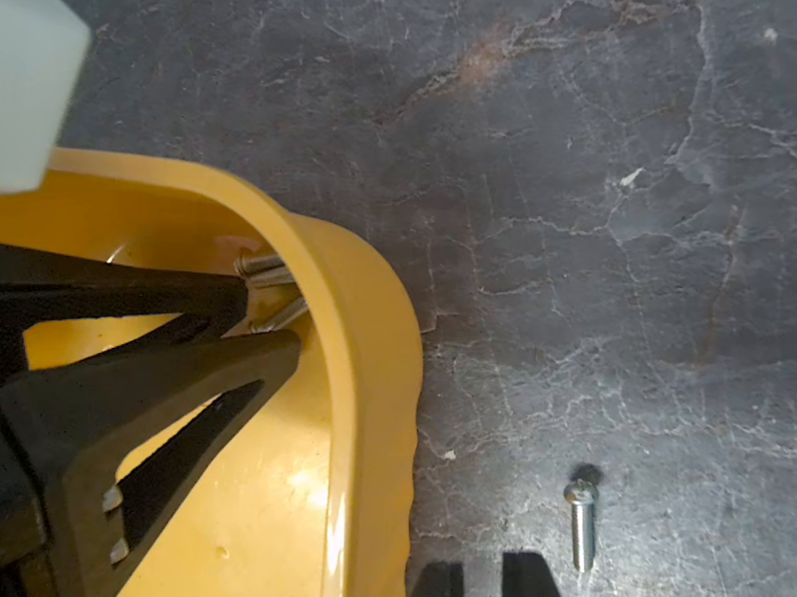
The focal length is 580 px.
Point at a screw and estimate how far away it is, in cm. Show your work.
Location: (584, 492)
Edge pixels: (580, 479), (580, 572)
Size in the image = 572 - 479 = 93 px
True size ~ 2.7 cm
Depth = focal length * true size / size in the image = 580 * 2.7 / 93 = 16.8 cm
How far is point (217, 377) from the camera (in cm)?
14.9
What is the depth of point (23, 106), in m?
0.084
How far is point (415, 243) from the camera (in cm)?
18.3
